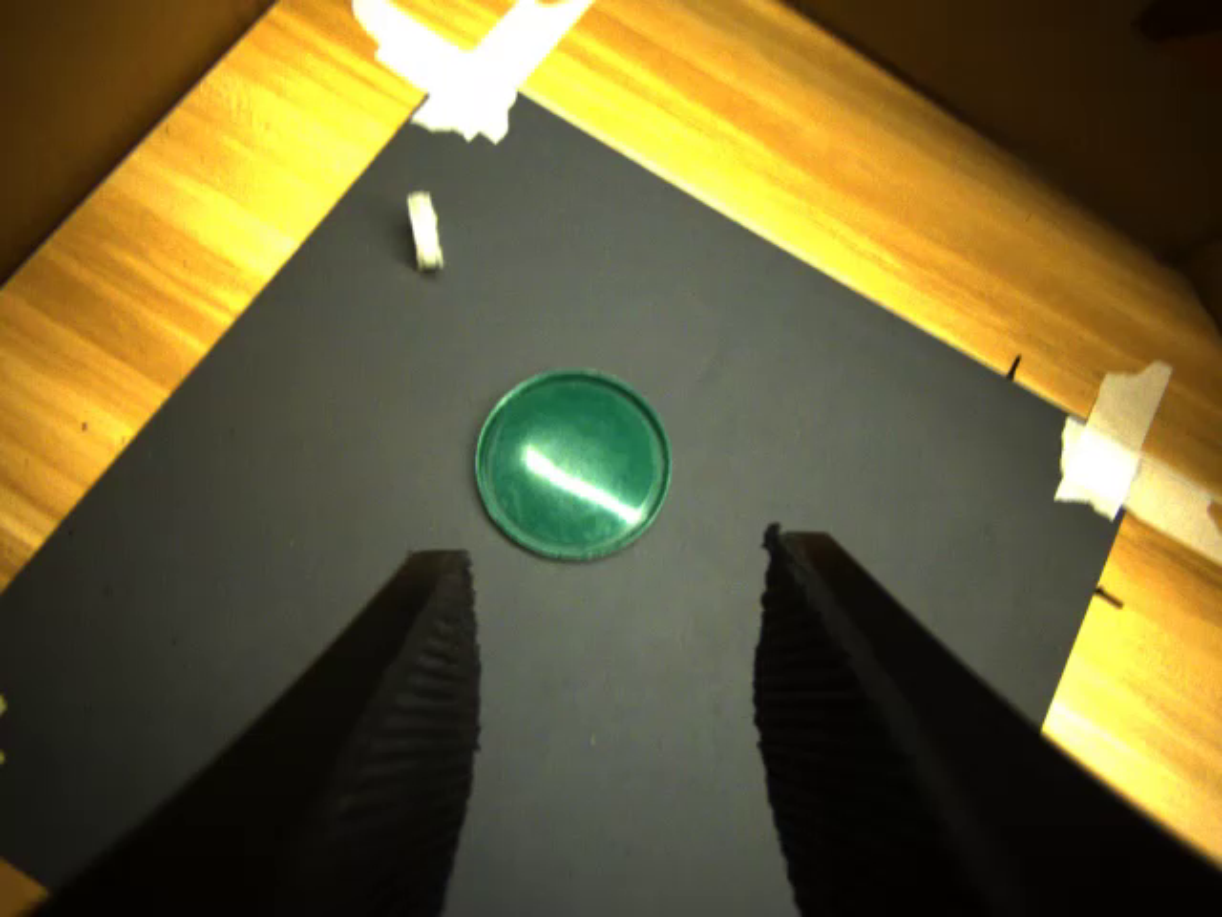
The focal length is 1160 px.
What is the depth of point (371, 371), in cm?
39.8
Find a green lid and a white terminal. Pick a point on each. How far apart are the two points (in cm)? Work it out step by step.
Green lid: at (571, 467), depth ≈ 39.6 cm
White terminal: at (430, 230), depth ≈ 39.3 cm
Offset in the image plane ≈ 9.3 cm
Depth offset = 39.6 − 39.3 = 0.3 cm
Distance = √(offset in the image plane² + depth offset²) = √(9.3² + 0.3²) = 9.3 cm
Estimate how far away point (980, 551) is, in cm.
40.5
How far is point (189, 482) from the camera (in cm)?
38.2
